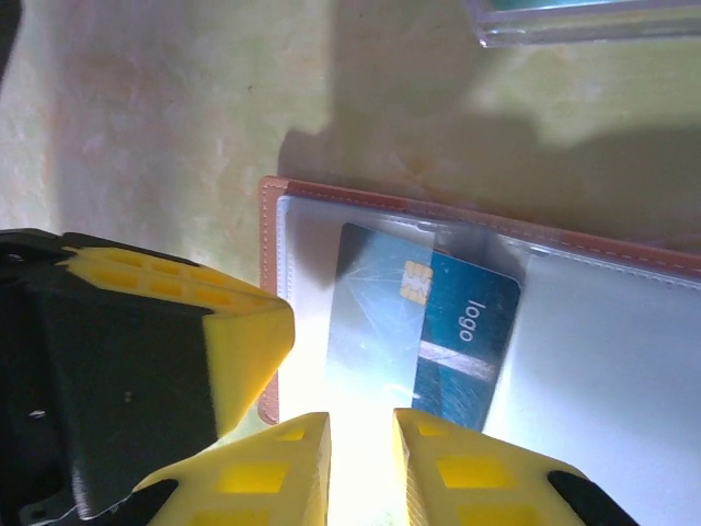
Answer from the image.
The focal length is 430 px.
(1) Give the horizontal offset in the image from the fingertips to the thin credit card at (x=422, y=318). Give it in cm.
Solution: right 1.8 cm
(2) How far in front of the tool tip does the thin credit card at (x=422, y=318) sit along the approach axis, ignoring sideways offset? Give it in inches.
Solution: 1.3 in
